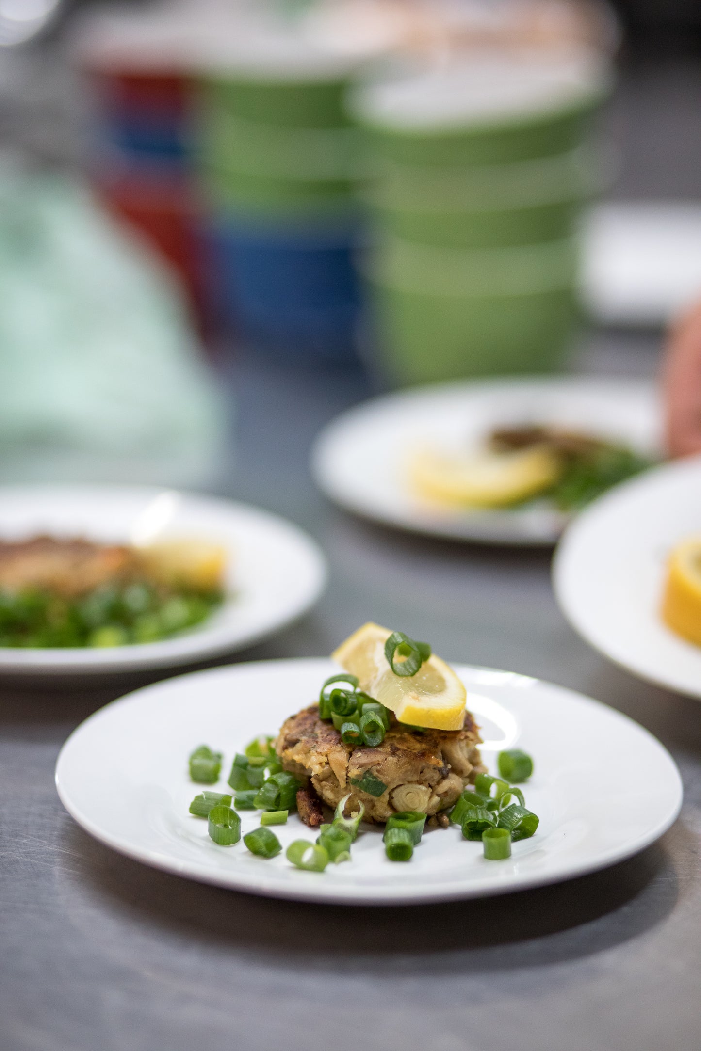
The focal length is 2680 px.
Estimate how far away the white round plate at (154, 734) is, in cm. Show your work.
Edges: (54, 781), (681, 781)
Physical size: about 23.7 cm
Apparent size = 681 - 54 = 627 px
Distance from the camera = focal length * physical size / apparent size = 2680 * 23.7 / 627 = 101.3 cm
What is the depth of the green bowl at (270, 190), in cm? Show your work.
Edges: (203, 187), (355, 202)
Physical size: about 9.2 cm
Apparent size = sqrt((355 - 203)^2 + (202 - 187)^2) = 153 px
Distance from the camera = focal length * physical size / apparent size = 2680 * 9.2 / 153 = 161.2 cm
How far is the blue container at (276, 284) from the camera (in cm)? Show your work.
Edges: (215, 291), (359, 291)
Physical size: about 8.9 cm
Apparent size = 359 - 215 = 144 px
Distance from the camera = focal length * physical size / apparent size = 2680 * 8.9 / 144 = 165.6 cm
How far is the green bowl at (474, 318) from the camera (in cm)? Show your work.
Edges: (374, 309), (576, 309)
Physical size: about 11.6 cm
Apparent size = 576 - 374 = 202 px
Distance from the camera = focal length * physical size / apparent size = 2680 * 11.6 / 202 = 153.9 cm
